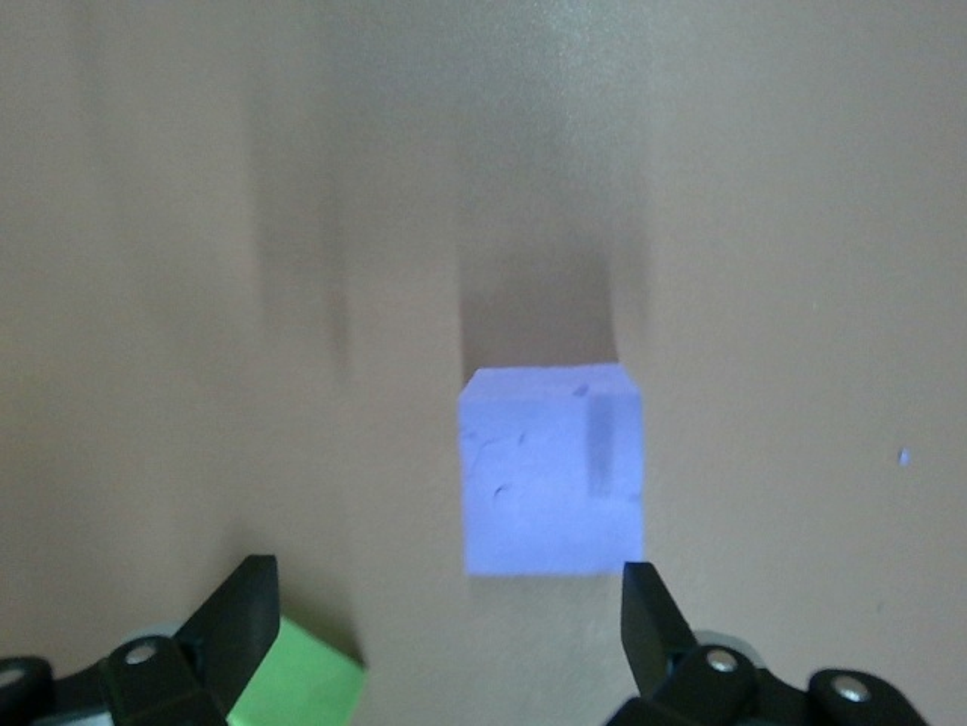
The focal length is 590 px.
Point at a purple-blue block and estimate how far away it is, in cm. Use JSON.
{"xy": [552, 437], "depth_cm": 18.8}
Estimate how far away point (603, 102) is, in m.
0.228
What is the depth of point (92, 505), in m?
0.273
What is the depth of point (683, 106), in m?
0.225
